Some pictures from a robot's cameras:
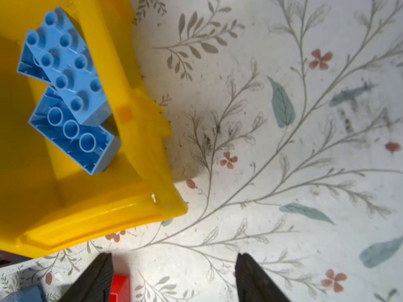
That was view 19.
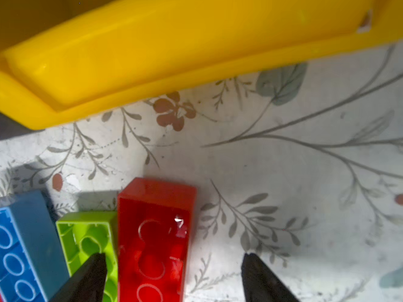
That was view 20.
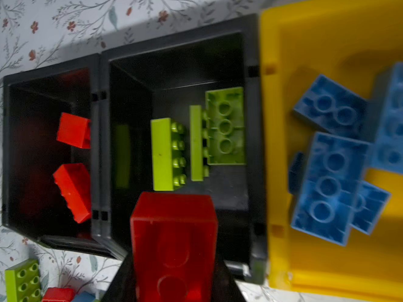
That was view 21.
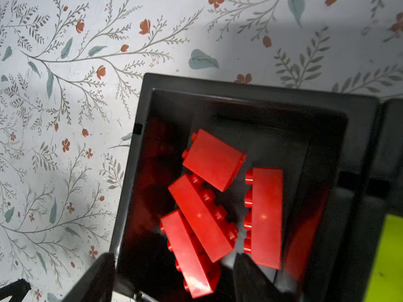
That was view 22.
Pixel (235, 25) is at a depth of 19 centimetres.
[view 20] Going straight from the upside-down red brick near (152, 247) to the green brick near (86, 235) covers 4 centimetres.
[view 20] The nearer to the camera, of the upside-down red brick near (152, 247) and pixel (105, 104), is pixel (105, 104).
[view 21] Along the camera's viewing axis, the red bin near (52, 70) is 17 centimetres out.
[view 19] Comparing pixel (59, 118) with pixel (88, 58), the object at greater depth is pixel (59, 118).
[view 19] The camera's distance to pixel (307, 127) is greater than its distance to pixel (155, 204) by 4 centimetres.
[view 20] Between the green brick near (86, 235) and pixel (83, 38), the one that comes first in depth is pixel (83, 38).
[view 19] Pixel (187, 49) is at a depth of 16 centimetres.
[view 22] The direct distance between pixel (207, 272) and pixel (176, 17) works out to 22 centimetres.
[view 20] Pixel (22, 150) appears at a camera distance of 11 centimetres.
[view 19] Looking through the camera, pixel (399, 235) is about 15 centimetres away.
